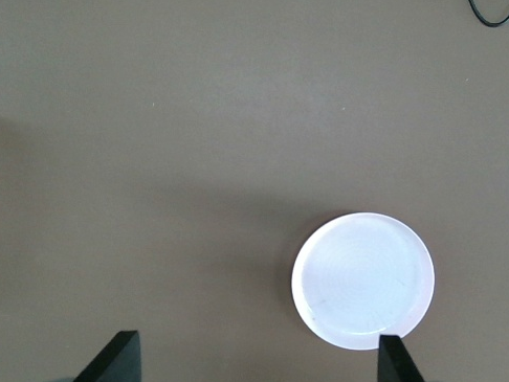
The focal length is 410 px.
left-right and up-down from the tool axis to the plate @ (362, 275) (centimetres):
right by 11.1 and down by 8.8
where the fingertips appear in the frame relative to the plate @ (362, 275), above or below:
below
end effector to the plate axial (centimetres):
36.2
